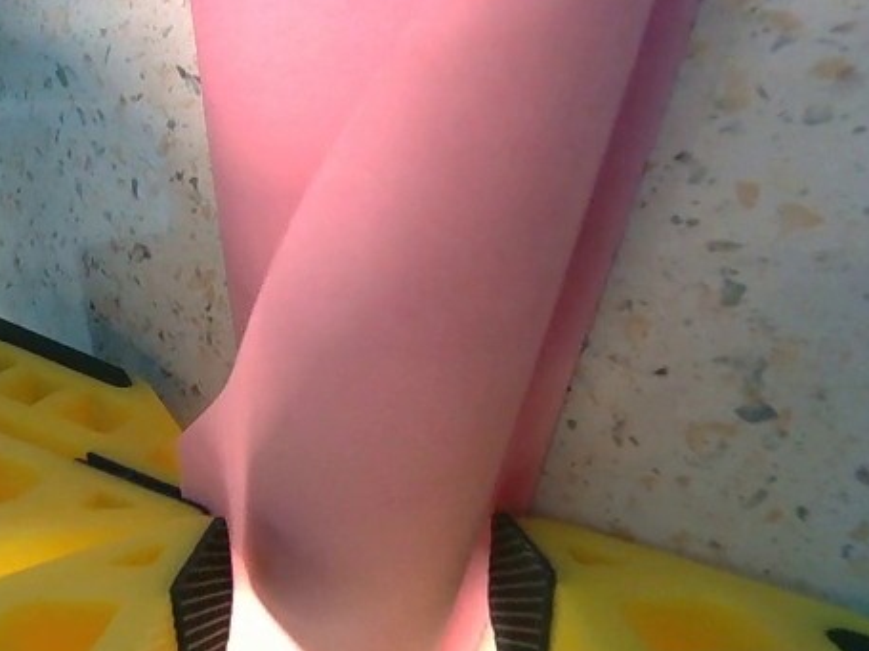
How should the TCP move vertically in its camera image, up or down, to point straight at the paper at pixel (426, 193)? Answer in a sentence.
It has to go up to point at the paper at pixel (426, 193).
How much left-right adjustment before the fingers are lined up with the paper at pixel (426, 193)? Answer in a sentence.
That's 0.7 centimeters to the right.
